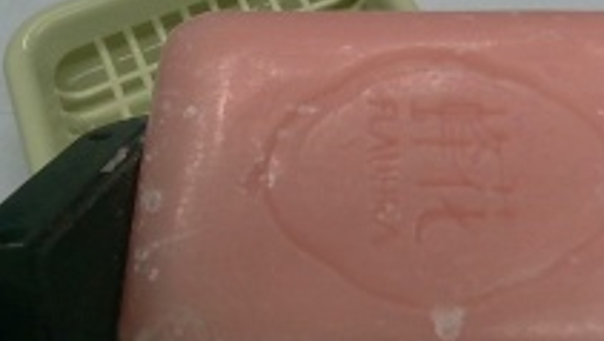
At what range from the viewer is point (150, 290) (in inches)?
2.89

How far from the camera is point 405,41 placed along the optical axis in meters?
0.079

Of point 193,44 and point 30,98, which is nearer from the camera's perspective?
point 193,44

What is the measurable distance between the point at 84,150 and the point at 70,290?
0.022 m

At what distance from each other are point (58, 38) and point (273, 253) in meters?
0.154

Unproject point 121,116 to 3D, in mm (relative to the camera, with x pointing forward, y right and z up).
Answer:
(199, -56, 17)

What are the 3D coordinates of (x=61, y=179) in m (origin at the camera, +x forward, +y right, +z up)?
(0.077, -0.029, -0.001)

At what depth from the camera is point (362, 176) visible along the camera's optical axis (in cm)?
7.4

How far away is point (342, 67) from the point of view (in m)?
0.079

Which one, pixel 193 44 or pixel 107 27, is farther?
pixel 107 27

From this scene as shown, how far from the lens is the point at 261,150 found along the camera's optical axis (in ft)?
0.251

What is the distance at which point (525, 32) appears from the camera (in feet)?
0.256

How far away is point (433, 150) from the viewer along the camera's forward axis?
0.074 meters

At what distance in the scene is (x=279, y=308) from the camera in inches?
2.78

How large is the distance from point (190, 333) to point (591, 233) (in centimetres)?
4.7

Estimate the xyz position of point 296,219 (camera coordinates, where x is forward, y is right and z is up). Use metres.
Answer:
(0.074, 0.000, -0.006)

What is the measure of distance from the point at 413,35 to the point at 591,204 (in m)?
0.030

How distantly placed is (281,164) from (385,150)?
13mm

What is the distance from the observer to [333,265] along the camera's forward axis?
71 mm

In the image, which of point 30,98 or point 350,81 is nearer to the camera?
point 350,81
